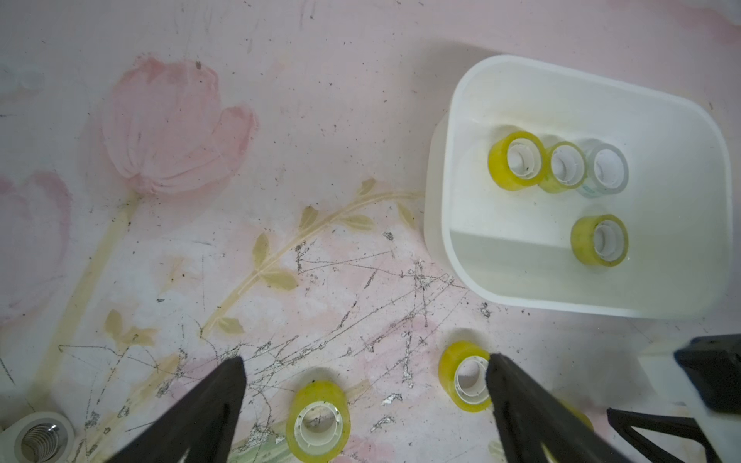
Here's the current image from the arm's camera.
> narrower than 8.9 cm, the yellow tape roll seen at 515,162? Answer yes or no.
Yes
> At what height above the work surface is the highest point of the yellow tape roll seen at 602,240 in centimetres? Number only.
2.0
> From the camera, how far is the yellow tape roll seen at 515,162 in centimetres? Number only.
25.1
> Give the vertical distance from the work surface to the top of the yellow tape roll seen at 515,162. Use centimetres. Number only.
2.1
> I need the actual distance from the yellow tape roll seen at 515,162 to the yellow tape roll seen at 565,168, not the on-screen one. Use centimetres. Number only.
5.2
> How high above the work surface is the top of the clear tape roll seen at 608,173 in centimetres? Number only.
2.2
